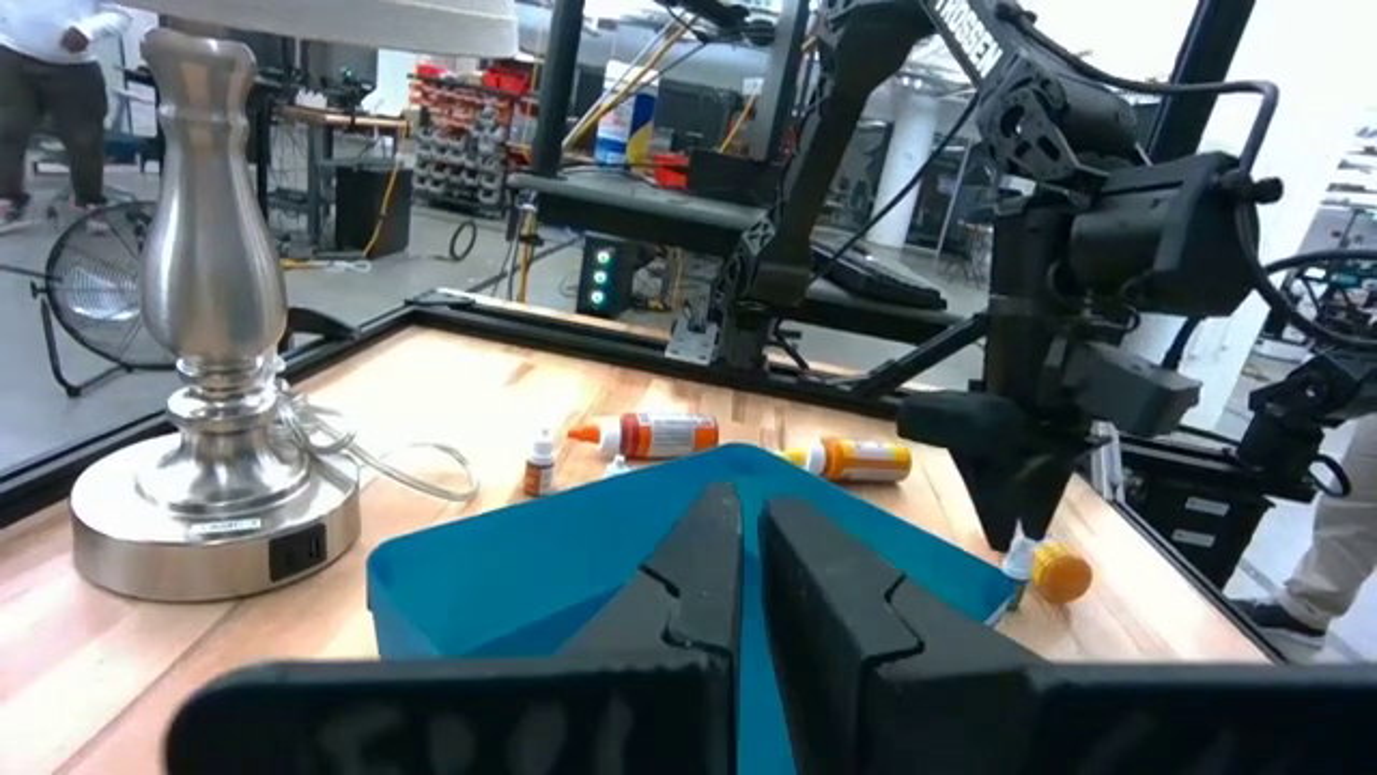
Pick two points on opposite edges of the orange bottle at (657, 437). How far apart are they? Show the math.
Physical size ≈ 13.1 cm
Edges: (569, 437), (717, 437)
Apparent size = 717 - 569 = 148 px
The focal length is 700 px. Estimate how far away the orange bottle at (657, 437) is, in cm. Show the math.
Depth = focal length · physical size / apparent size = 700 · 13.1 / 148 = 62.0 cm
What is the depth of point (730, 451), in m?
0.446
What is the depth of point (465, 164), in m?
4.546
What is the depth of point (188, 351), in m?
0.352
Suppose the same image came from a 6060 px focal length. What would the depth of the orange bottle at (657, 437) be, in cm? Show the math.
Depth = focal length · physical size / apparent size = 6060 · 13.1 / 148 = 536.4 cm
